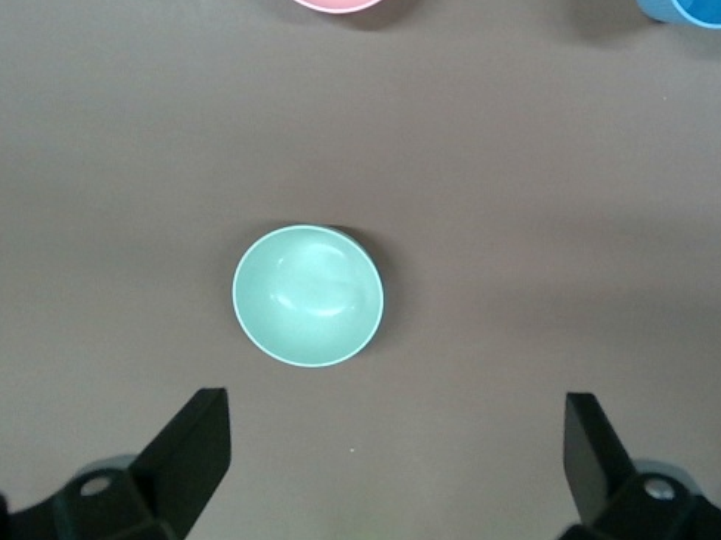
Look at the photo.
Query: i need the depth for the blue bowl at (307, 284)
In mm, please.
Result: approx. 560 millimeters
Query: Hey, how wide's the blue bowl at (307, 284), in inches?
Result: approx. 5.4 inches
